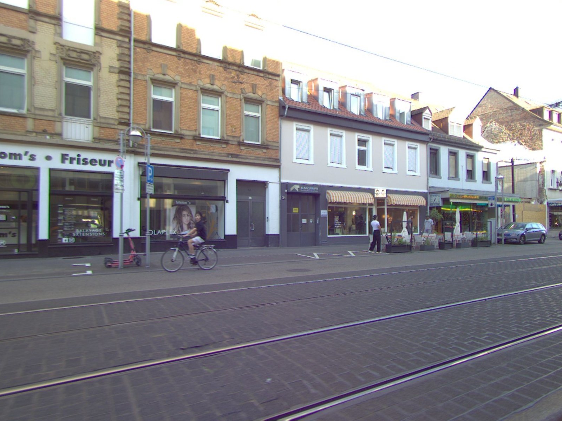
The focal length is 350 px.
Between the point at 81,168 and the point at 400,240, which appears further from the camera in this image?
the point at 400,240

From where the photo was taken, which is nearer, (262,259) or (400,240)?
(262,259)

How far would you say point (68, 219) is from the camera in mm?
13926

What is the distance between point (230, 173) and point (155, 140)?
3.82 m

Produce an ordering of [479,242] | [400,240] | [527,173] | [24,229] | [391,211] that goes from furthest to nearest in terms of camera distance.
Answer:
1. [527,173]
2. [391,211]
3. [479,242]
4. [400,240]
5. [24,229]

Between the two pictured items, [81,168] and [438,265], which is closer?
[438,265]

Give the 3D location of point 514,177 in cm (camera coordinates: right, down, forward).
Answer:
(2404, -328, 3614)

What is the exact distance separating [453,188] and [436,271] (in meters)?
17.3

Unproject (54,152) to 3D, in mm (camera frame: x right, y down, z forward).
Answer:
(-8751, -2176, 13246)

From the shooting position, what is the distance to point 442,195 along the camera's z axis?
2621cm

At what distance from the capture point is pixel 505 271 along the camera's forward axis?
30.1 feet

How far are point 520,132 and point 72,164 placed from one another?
131 feet

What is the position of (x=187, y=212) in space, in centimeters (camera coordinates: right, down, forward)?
(-455, 8, 1662)

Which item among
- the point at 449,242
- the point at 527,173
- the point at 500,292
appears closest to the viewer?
the point at 500,292

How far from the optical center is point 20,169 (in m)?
13.4

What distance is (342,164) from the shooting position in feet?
69.3

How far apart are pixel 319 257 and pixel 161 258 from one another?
6167 mm

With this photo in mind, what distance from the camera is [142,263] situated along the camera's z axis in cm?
1159

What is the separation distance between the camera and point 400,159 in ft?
78.4

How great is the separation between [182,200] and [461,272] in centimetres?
1218

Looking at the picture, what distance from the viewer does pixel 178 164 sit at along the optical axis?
15789 mm

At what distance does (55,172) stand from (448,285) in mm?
14692

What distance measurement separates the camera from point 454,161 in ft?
89.1
